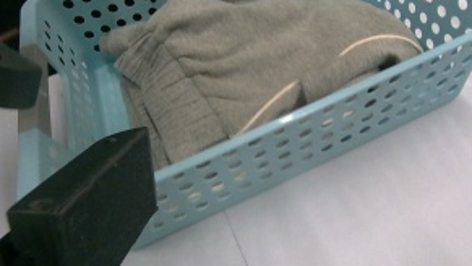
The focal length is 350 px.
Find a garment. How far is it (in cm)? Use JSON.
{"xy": [229, 59], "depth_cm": 27.5}
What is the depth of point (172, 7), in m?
0.289
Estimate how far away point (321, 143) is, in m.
0.228
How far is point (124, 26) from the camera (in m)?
0.316
